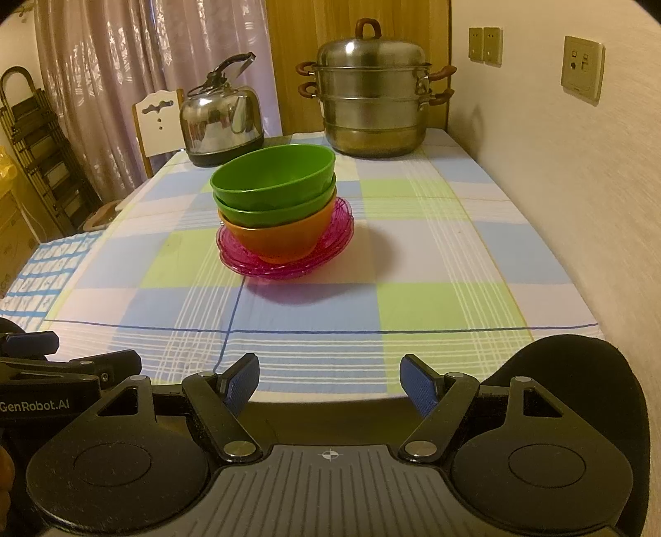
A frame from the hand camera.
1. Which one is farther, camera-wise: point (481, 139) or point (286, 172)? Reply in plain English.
Point (481, 139) is the more distant one.
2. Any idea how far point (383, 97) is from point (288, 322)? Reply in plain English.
Just about 49.2 cm.
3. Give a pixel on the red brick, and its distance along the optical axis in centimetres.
I'd need a view that shows the red brick, and this one doesn't.
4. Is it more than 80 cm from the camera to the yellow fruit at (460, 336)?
I'd need a view that shows the yellow fruit, and this one doesn't.
